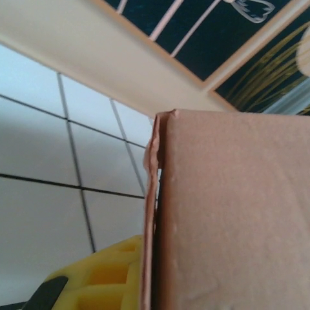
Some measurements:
Pixel 296,65 and the card wall @ 251,214 are 65.2 centimeters apart.
Out of pixel 81,82 and pixel 195,181, closest to the camera is pixel 195,181.
Measured from the camera, the card wall @ 251,214 is 5.8 centimeters away.
Measured from the camera, pixel 145,71 is 46.4 centimeters away.
